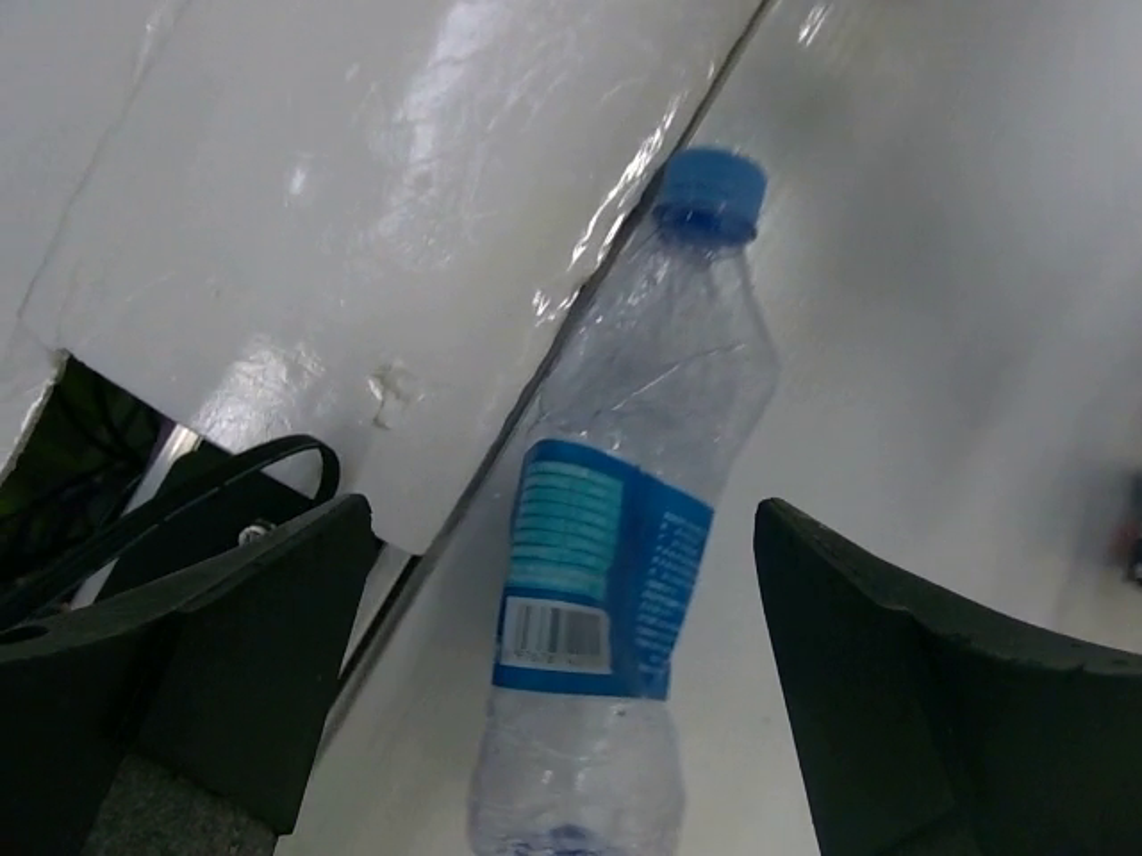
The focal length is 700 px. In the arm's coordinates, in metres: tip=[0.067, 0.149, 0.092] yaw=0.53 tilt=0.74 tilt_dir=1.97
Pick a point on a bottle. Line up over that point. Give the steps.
Bottle: at (661, 384)
Where the gripper would land: (551, 480)
Gap right in the image ≈ 0.041 m
Gap up in the image ≈ 0.020 m
Image right, in the arm's axes = (cos(yaw), sin(yaw)) = (cos(0.53), sin(0.53)) = (0.863, 0.506)
Image up, in the arm's axes = (-sin(yaw), cos(yaw)) = (-0.506, 0.863)
Move = gap right * image right + gap up * image up = 0.041 * (0.863, 0.506) + 0.020 * (-0.506, 0.863) = (0.025, 0.038) m
Goal = tip + move = (0.067, 0.149) + (0.025, 0.038) = (0.092, 0.187) m
Length of the move = sqrt(0.025^2 + 0.038^2) = 0.045 m
Lined up before moving (within 0.02 m)? 0.045 >= 0.02, so no
